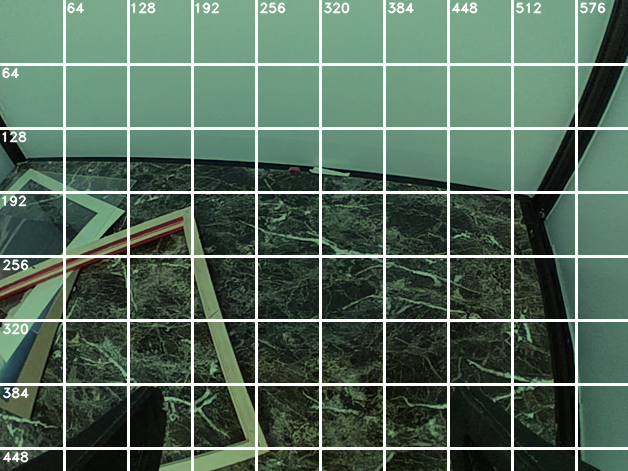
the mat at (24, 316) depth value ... 36.7 centimeters.
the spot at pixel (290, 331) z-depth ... 36.8 centimeters.
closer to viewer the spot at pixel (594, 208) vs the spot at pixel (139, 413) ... The spot at pixel (139, 413).
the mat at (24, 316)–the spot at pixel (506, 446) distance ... 56.3 centimeters.
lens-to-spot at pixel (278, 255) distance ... 43.5 centimeters.
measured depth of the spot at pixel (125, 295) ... 39.8 centimeters.
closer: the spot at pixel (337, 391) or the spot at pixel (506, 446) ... The spot at pixel (506, 446).
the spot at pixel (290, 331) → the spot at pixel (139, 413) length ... 29.6 centimeters.
